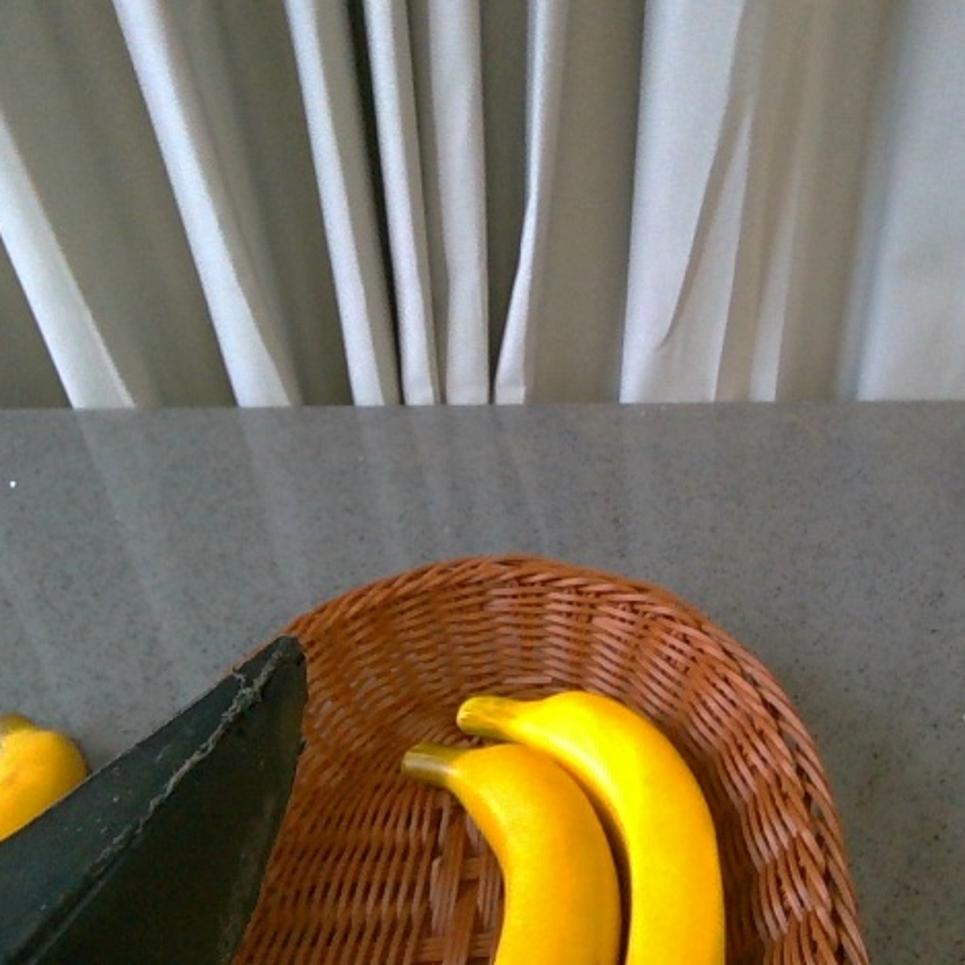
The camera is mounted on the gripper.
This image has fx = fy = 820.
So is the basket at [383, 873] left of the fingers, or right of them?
Left, no doubt.
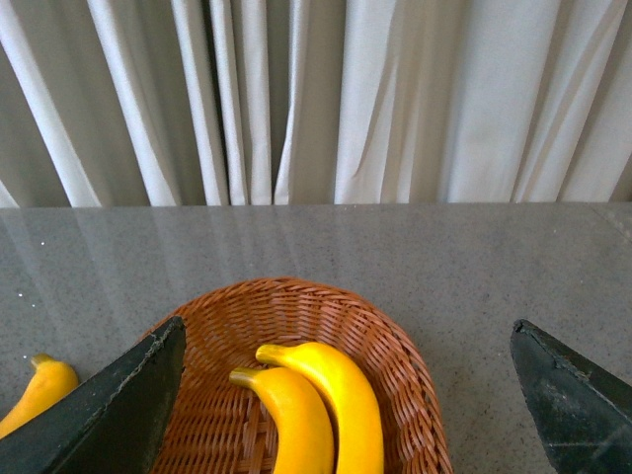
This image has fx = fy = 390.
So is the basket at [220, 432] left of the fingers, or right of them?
Left, no doubt.
